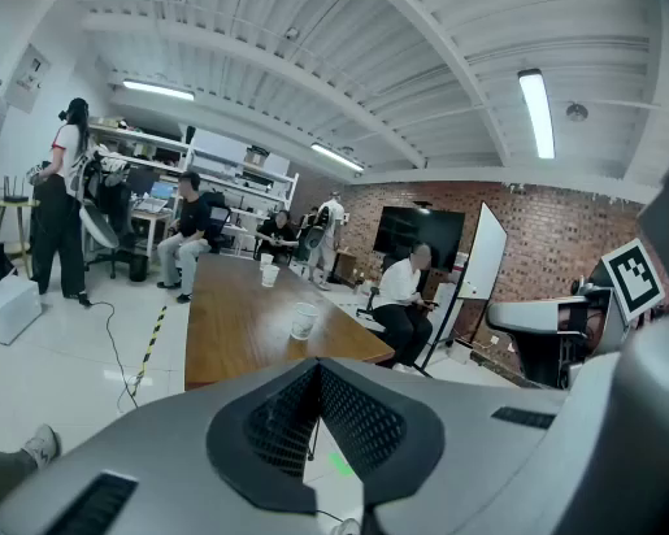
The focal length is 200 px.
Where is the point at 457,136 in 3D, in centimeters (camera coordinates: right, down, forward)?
(187.4, -189.7, 231.7)

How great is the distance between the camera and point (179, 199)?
2515 mm

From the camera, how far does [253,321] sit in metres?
0.543

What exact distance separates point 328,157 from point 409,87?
9.385 feet

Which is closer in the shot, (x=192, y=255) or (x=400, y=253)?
(x=192, y=255)

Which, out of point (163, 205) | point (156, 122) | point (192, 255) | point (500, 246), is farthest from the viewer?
point (156, 122)

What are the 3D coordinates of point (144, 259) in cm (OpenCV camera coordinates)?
(-205.8, -6.1, 158.6)

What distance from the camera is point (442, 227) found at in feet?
7.224

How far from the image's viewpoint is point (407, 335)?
153.3 centimetres

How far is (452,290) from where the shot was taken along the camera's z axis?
2.365 meters

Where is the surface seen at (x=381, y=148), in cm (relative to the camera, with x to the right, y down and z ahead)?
(97.4, -237.0, 350.3)

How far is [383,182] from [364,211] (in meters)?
0.796

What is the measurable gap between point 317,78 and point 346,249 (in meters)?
3.526

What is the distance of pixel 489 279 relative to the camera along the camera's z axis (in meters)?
2.039

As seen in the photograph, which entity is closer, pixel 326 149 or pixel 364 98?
pixel 364 98

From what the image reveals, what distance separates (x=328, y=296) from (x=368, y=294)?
0.686 m

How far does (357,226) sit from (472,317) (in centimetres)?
303.7

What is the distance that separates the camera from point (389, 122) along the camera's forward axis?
8.242 feet

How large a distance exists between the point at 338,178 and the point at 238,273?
4526mm

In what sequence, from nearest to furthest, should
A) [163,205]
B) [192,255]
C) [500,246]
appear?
[192,255], [163,205], [500,246]

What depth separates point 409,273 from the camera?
1.833m

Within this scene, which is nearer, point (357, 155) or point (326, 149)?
point (326, 149)

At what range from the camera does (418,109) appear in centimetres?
203.0
